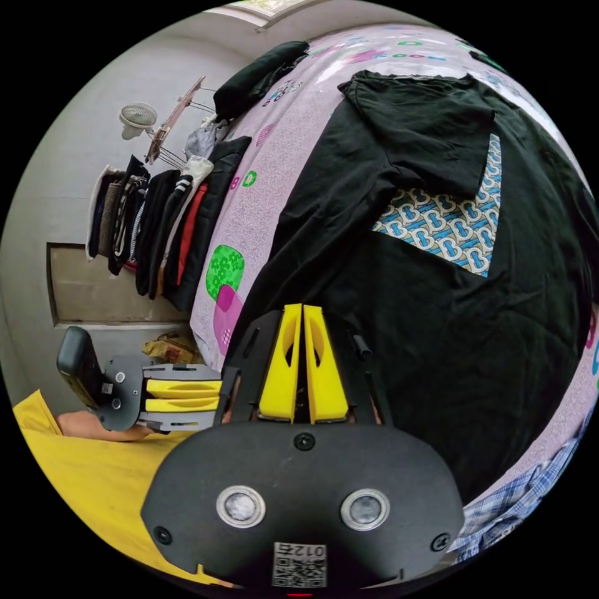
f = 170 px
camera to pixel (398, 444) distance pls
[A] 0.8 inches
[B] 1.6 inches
B

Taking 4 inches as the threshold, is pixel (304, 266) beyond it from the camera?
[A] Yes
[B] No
A

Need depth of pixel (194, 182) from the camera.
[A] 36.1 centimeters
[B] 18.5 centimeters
A

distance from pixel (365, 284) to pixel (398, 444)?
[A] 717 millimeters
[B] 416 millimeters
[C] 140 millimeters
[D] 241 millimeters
C

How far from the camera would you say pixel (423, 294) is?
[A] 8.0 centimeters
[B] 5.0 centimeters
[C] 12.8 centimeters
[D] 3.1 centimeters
C

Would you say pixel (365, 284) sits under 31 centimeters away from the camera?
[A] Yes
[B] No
A

